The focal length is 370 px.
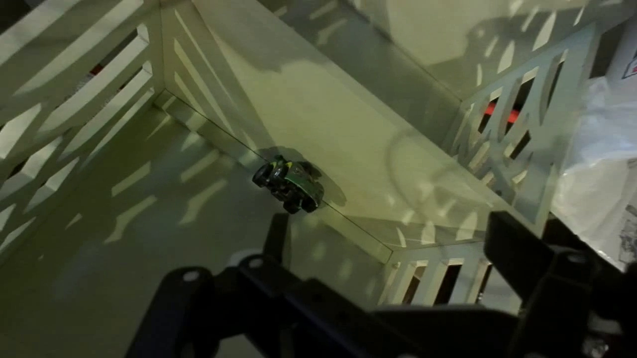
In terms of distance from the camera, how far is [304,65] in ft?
0.961

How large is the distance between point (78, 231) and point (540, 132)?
49.9 cm

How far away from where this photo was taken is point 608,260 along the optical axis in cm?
36.4

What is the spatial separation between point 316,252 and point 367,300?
0.096 meters

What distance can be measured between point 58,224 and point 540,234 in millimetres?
464

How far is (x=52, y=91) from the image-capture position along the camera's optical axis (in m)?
0.251

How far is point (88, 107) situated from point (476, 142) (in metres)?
0.470

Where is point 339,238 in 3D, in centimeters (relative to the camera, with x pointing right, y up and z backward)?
(2.6, -8.0, -50.6)

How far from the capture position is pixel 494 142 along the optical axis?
0.467 m

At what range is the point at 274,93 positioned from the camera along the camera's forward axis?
0.348m

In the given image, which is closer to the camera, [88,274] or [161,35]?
[161,35]

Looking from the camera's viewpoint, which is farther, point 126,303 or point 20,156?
point 126,303

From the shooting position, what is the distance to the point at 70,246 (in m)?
0.386

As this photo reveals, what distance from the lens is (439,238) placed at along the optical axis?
0.415 meters

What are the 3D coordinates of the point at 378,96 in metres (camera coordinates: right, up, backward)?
(0.096, 0.140, -0.602)

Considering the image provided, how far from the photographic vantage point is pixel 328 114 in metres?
0.330

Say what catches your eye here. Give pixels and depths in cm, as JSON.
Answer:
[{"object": "toy car", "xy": [300, 183], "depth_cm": 38.4}]

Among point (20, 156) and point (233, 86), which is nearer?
point (20, 156)
